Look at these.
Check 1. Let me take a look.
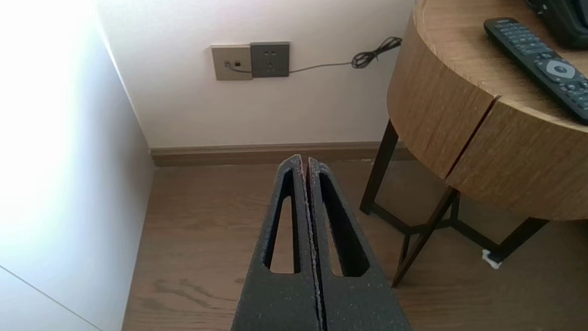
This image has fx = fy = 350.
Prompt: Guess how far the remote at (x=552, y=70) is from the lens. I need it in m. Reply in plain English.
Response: 0.409 m from the camera.

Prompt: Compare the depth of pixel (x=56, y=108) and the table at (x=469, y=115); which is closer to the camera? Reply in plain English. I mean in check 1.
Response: The table at (x=469, y=115), it seems.

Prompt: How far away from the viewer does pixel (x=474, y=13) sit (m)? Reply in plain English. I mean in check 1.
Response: Pixel (x=474, y=13) sits about 0.534 m away.

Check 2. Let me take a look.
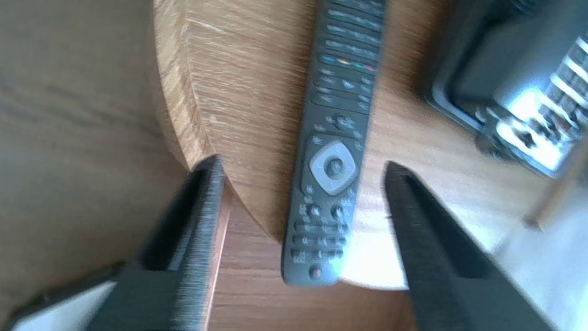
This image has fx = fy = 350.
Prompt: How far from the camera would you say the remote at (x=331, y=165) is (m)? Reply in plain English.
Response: It's about 0.224 m away.

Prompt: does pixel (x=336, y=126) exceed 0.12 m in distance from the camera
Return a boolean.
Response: true

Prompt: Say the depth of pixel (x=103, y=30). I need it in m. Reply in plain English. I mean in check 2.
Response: 0.705 m or so.

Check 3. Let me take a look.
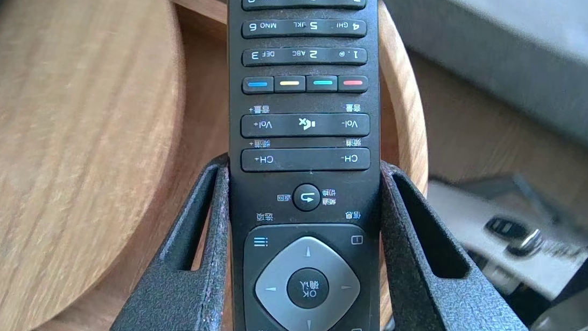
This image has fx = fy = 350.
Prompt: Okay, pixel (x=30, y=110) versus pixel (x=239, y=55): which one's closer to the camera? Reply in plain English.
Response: That's pixel (x=239, y=55).

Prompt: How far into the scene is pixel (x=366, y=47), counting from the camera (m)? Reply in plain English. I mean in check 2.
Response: Depth: 0.227 m.

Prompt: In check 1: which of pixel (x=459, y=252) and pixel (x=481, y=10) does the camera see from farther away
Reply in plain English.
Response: Pixel (x=459, y=252) is further away.

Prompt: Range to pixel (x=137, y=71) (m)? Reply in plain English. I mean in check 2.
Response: That's 0.737 m.

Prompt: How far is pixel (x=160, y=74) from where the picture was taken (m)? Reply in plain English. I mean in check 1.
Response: Roughly 0.838 m from the viewpoint.

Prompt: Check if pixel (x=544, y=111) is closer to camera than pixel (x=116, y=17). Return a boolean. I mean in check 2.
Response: true

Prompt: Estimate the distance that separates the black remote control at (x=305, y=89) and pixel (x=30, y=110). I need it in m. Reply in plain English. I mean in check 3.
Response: Straight line: 0.238 m.

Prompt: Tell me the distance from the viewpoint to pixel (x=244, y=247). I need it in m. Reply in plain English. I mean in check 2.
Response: About 0.348 m from the camera.

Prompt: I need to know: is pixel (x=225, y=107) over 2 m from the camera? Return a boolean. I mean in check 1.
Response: false

